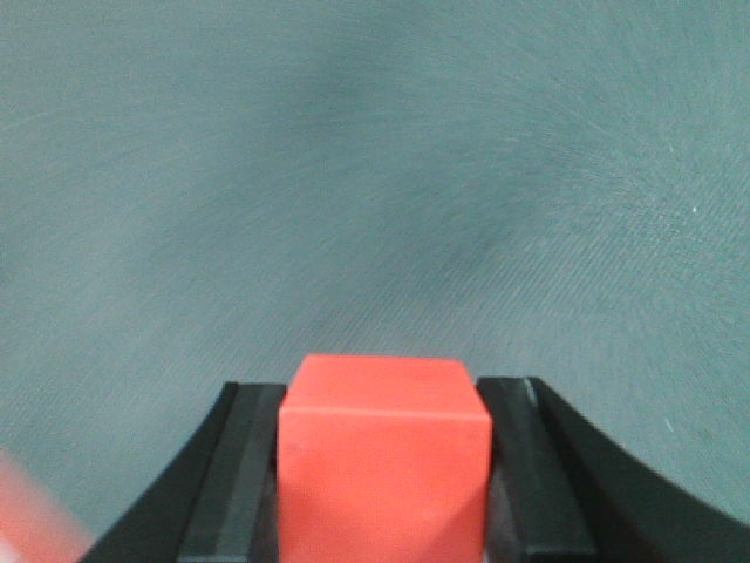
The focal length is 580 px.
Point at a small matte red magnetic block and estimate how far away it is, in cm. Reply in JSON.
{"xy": [387, 436], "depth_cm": 9.3}
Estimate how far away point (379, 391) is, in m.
0.101
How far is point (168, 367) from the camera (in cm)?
25.9
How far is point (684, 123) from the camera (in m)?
0.264
